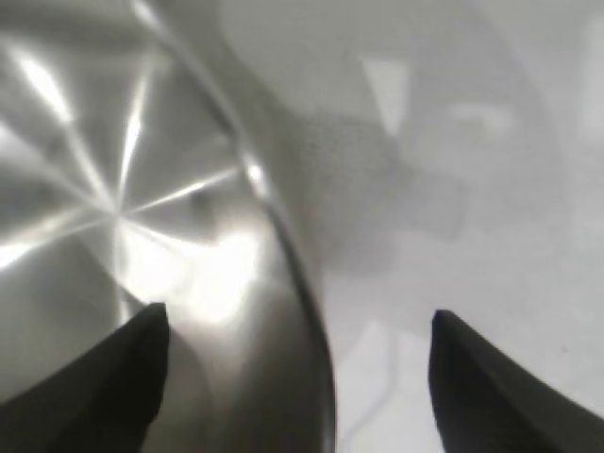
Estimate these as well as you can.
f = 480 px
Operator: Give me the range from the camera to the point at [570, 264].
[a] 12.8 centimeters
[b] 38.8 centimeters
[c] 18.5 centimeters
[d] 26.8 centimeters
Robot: [c]
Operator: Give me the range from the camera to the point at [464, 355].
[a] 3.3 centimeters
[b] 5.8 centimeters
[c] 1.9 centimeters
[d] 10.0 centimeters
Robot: [d]
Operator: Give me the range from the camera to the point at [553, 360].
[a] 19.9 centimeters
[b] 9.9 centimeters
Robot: [a]
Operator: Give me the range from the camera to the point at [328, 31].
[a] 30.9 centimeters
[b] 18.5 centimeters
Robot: [b]
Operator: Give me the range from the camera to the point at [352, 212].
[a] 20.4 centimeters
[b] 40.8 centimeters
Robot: [a]
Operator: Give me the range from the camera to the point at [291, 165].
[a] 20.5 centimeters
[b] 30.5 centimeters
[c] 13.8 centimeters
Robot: [a]
